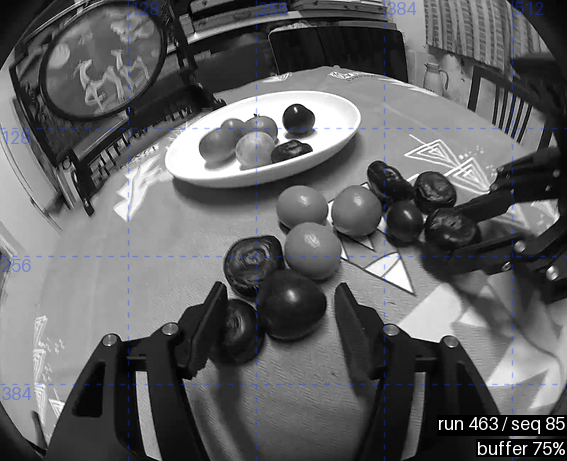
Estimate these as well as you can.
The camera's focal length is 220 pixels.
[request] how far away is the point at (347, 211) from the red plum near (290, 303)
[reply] about 7.3 cm
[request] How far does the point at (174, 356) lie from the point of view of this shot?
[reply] about 6.2 cm
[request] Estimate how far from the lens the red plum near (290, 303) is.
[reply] about 10.2 cm
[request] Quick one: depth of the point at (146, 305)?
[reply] about 15.1 cm
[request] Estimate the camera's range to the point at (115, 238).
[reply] about 22.2 cm
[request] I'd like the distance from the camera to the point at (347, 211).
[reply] about 13.9 cm
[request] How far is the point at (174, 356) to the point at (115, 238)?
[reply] about 24.1 cm
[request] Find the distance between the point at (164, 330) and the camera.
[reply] about 7.0 cm
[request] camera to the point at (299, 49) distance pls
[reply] about 173.2 cm
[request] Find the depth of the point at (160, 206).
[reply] about 23.5 cm
